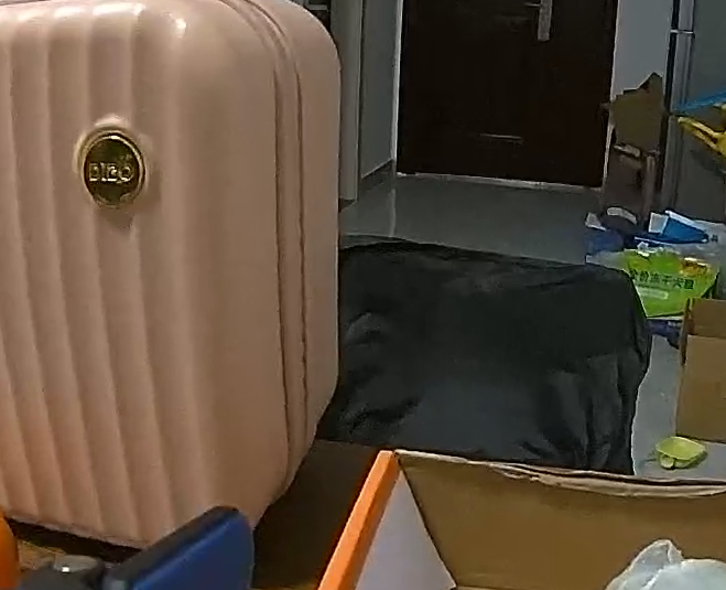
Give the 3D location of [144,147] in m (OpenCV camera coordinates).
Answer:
(-0.076, -0.050, 0.273)

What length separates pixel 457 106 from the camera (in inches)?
180.21

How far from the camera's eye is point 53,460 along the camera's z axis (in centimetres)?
33.2

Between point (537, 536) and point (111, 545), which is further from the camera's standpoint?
point (111, 545)

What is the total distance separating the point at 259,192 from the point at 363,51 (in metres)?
3.774

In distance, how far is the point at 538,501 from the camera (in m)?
0.301

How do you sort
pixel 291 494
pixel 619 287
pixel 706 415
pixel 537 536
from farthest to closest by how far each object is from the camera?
1. pixel 706 415
2. pixel 619 287
3. pixel 291 494
4. pixel 537 536

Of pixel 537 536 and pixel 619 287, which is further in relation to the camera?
pixel 619 287

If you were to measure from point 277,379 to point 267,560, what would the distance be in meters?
0.086

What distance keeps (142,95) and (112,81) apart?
0.043ft

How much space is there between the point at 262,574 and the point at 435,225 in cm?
352.3

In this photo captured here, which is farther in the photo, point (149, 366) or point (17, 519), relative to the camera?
point (17, 519)

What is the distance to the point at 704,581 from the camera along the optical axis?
9.77 inches

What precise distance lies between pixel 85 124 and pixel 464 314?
2.908 feet

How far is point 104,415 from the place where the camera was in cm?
31.6

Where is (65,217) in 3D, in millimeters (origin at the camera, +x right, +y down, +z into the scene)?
(-111, -28, 290)

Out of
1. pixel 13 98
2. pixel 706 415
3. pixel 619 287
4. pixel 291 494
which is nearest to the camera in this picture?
pixel 13 98

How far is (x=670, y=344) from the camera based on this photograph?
2283 mm

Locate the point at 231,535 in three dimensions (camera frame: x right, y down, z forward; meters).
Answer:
(-0.023, 0.041, 0.137)

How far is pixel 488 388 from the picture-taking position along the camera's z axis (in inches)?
44.28

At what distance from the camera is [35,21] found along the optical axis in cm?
27.1

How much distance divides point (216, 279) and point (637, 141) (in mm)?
3981

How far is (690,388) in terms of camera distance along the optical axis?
6.133 feet
